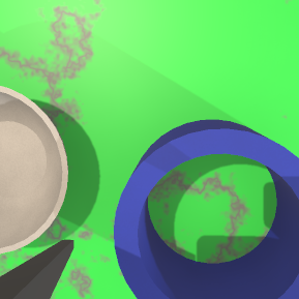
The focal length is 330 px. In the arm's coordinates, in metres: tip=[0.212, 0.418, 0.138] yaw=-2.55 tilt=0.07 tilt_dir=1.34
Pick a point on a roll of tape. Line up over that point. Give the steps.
Roll of tape: pixel (245, 276)
Where the gripper would land: (184, 198)
Gap right in the image ~ 0.034 m
Gap up in the image ~ -0.036 m
Image right, in the arm's axes = (cos(yaw), sin(yaw)) = (cos(-2.55), sin(-2.55)) = (-0.830, -0.558)
Image up, in the arm's axes = (-sin(yaw), cos(yaw)) = (0.558, -0.830)
Move = gap right * image right + gap up * image up = 0.034 * (-0.830, -0.558) + (-0.036) * (0.558, -0.830) = (-0.048, 0.011) m
Target = tip + move = (0.212, 0.418) + (-0.048, 0.011) = (0.164, 0.429) m
Distance to move = sqrt((-0.048)**2 + 0.011**2) = 0.049 m
Lined up to begin with (within 0.02 m)? 0.049 >= 0.02, so no
